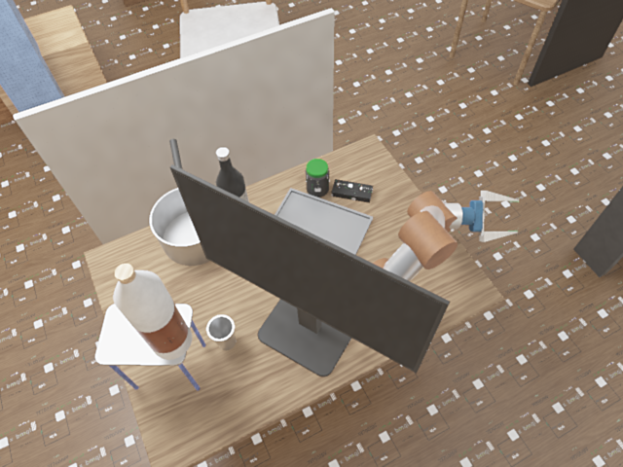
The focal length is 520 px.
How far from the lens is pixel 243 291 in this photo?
4.677ft

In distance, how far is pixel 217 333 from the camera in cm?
132.8

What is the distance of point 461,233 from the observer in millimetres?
2234

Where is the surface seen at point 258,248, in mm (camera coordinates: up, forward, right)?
(-32, 1092, -112)

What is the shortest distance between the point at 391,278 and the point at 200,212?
18.05 inches

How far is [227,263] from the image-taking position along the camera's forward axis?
1.266m

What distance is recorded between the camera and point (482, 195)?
1412 millimetres

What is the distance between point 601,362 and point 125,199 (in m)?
1.846

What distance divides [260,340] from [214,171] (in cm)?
84.7

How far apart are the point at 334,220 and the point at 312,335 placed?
0.368 metres

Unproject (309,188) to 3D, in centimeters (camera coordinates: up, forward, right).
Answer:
(13.7, 156.2, -0.7)

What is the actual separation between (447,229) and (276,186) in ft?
1.785

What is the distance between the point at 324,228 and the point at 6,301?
4.736 ft

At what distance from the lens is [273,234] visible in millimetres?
1002

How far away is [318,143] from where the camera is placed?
7.003 ft

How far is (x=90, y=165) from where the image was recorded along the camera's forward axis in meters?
1.676

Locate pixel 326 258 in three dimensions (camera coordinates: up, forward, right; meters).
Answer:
(-0.046, 0.955, 0.028)

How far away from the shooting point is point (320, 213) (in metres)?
1.555

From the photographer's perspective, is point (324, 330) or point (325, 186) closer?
point (324, 330)
